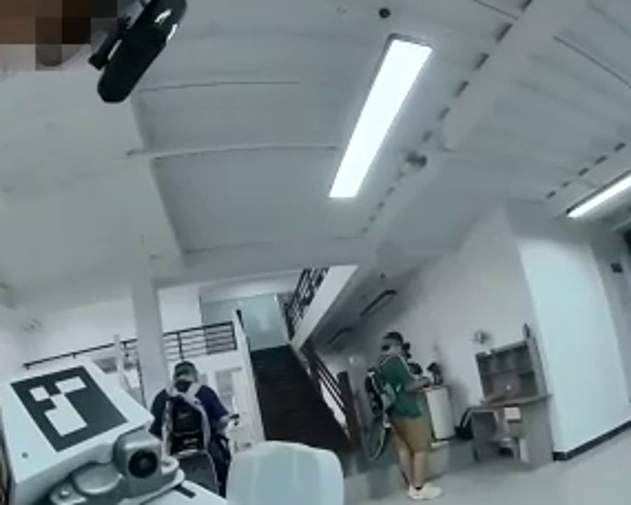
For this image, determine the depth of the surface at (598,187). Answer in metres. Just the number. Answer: 3.0
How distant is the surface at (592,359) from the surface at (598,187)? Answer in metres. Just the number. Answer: 1.8
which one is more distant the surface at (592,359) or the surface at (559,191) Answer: surface at (559,191)
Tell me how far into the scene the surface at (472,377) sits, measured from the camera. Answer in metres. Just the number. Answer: 3.5
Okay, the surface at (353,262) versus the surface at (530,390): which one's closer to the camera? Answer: surface at (530,390)
